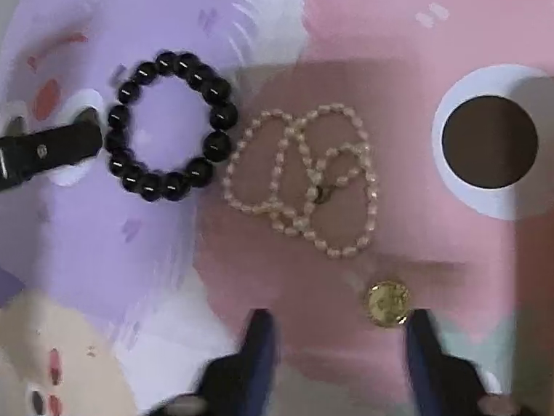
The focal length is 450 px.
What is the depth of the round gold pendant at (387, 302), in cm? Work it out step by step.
True span ≈ 2.0 cm
Endpoints: (387, 280), (387, 327)
Span in pixels = 327 - 280 = 47 px
Distance = focal length × true span / span in pixels = 450 × 2.0 / 47 = 19.1 cm
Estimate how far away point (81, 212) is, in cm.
24.4
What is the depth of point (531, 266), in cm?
16.5
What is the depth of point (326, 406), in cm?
17.9
